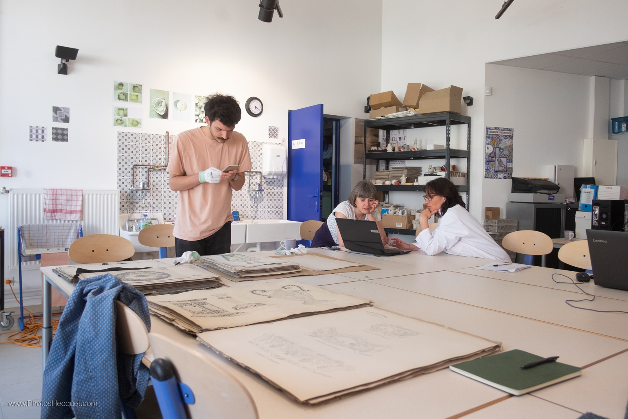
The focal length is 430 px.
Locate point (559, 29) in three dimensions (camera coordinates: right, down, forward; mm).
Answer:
(2697, -1976, 4723)

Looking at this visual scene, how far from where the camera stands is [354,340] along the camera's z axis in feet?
3.32

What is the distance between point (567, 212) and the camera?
5445 millimetres

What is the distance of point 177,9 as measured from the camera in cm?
464

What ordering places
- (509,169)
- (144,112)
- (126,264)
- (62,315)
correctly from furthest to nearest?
1. (509,169)
2. (144,112)
3. (126,264)
4. (62,315)

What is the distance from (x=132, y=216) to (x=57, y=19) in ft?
6.44

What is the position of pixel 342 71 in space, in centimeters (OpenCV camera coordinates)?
(40, -191, 594)

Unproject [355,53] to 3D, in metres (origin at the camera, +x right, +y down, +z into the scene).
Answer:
(0.59, -2.21, 6.07)

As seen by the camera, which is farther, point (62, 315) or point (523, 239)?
point (523, 239)

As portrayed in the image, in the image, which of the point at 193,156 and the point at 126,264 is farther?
the point at 193,156

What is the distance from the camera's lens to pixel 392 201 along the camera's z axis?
6158mm

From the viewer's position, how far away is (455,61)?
18.0ft

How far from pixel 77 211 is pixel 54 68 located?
135cm

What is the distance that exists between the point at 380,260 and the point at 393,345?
147 cm

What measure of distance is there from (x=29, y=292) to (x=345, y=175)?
3.92m

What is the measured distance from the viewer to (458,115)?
5138mm

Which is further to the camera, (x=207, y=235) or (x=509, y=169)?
(x=509, y=169)

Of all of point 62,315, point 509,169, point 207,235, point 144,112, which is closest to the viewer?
point 62,315

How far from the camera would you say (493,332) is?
1135 millimetres

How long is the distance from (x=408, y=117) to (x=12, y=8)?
4.25 m

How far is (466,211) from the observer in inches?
112

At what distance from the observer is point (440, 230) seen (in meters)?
2.81

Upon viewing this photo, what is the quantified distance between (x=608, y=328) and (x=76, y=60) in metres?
4.59
